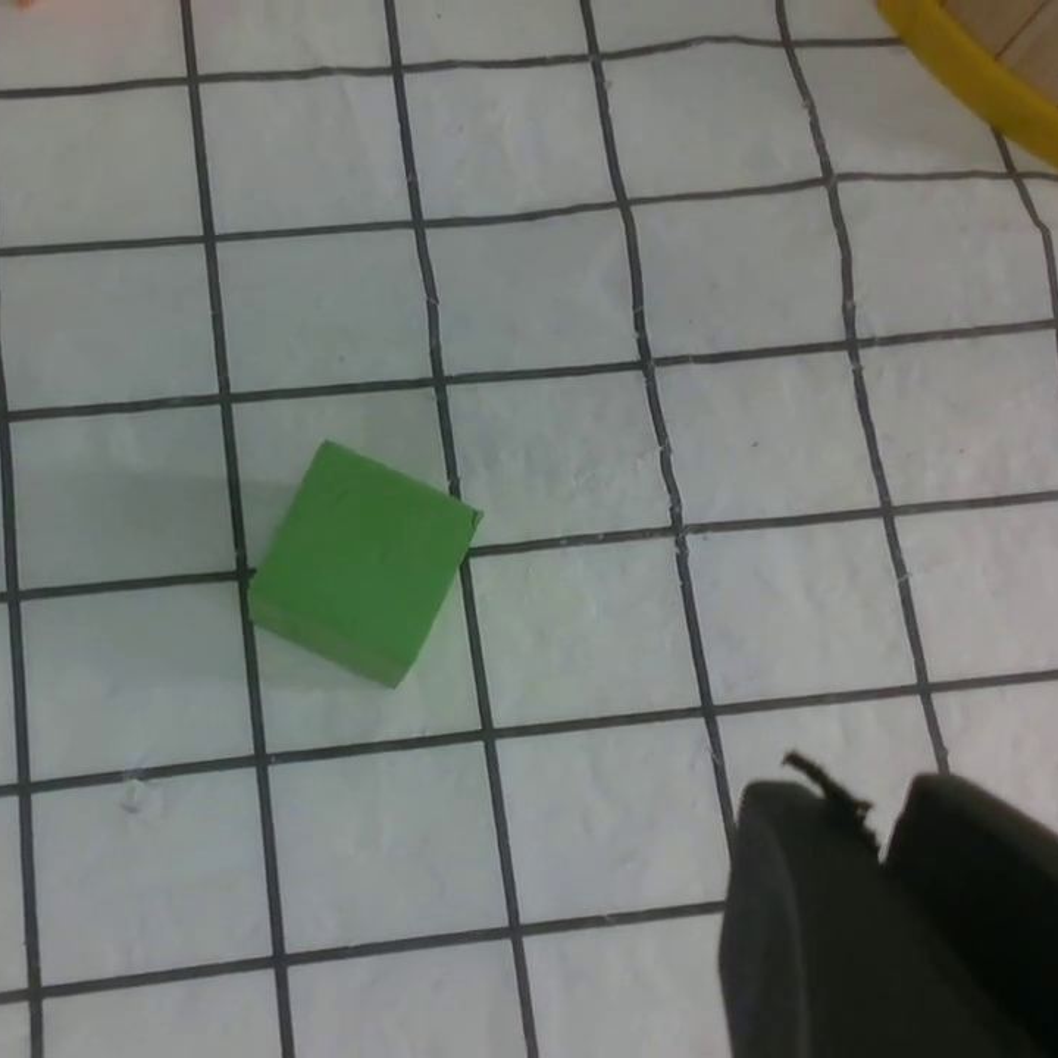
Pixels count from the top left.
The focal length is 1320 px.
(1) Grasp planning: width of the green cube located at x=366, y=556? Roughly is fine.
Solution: around 3 cm
